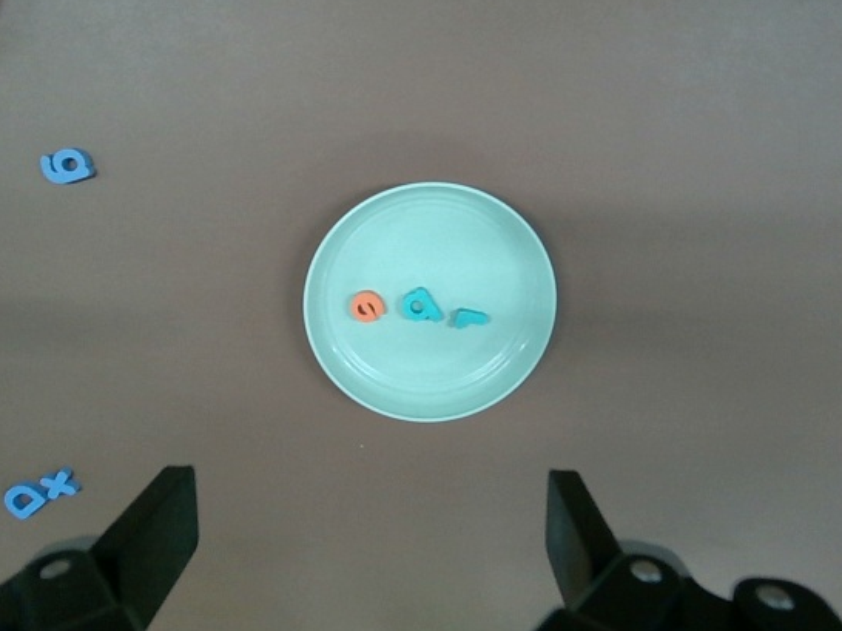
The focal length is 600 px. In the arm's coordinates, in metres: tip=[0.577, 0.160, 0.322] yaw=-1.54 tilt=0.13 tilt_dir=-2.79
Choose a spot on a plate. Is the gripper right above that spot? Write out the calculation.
Plate: at (429, 224)
Going straight down, the gripper lands at: (382, 244)
Error right in the image ≈ 0.037 m
Error up in the image ≈ 0.015 m
Image right, in the arm's axes = (cos(yaw), sin(yaw)) = (cos(-1.54), sin(-1.54)) = (0.031, -1.000)
Image up, in the arm's axes = (-sin(yaw), cos(yaw)) = (1.000, 0.031)
Move = error right · image right + error up · image up = 0.037 · (0.031, -1.000) + 0.015 · (1.000, 0.031) = (0.016, -0.037) m
Goal = tip + move = (0.577, 0.160) + (0.016, -0.037) = (0.593, 0.123) m
Distance to move = √(0.016² + (-0.037)²) = 0.040 m
Lined up (within 0.02 m)? 0.040 ≥ 0.02, so no
